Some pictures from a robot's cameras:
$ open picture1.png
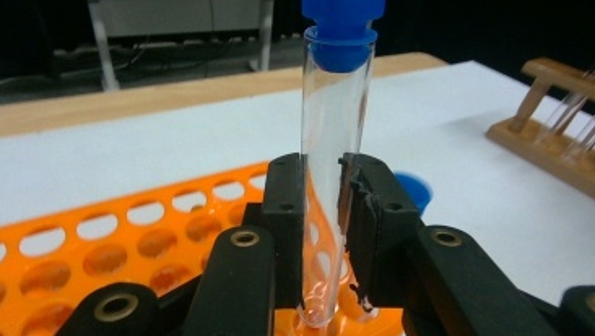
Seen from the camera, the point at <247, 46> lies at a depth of two hundred sixteen centimetres.
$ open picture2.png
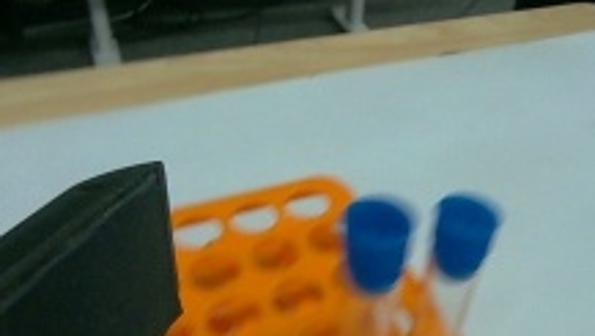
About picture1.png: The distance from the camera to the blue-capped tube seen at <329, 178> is seven centimetres.
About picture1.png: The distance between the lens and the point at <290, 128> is thirty-five centimetres.
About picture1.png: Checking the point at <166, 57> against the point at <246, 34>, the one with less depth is the point at <166, 57>.
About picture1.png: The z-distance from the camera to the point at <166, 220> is seventeen centimetres.
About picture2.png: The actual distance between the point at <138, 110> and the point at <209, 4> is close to one hundred seventy-two centimetres.
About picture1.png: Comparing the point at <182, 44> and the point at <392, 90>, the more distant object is the point at <182, 44>.
